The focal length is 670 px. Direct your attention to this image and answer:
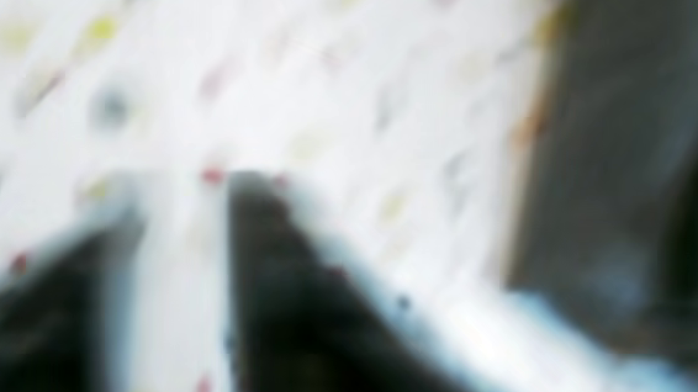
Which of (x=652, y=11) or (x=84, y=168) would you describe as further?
(x=652, y=11)

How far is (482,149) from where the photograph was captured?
0.242m

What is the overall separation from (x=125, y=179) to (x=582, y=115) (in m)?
0.158

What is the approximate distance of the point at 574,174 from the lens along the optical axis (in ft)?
0.827

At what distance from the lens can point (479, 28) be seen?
247 mm

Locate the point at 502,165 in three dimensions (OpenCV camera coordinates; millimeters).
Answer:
(49, -9, 243)

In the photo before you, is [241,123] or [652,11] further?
[652,11]

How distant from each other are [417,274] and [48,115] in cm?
12.8

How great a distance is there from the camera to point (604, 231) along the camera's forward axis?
254 millimetres

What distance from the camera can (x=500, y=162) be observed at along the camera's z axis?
0.798 ft

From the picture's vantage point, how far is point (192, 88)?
20.9 centimetres

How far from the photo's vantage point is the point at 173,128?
20.6cm

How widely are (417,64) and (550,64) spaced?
4.8cm

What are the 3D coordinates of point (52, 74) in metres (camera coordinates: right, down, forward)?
(-0.090, -0.038, 0.195)

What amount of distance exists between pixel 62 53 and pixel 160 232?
0.063 metres

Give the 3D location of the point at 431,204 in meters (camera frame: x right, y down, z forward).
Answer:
(0.025, 0.003, 0.233)

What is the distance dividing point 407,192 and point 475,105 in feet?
0.127

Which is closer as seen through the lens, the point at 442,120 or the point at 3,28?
the point at 3,28

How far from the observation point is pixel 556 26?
10.13 inches

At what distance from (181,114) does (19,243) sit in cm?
6.4

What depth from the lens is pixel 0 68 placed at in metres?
0.189
